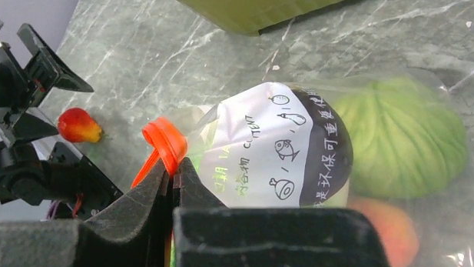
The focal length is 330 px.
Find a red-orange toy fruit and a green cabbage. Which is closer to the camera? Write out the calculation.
Red-orange toy fruit: pixel (79, 128), depth ≈ 55.0 cm
Green cabbage: pixel (405, 127), depth ≈ 23.8 cm
Depths: 23.8 < 55.0
Answer: green cabbage
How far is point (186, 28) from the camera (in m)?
0.500
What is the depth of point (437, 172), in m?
0.233
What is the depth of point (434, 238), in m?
0.265
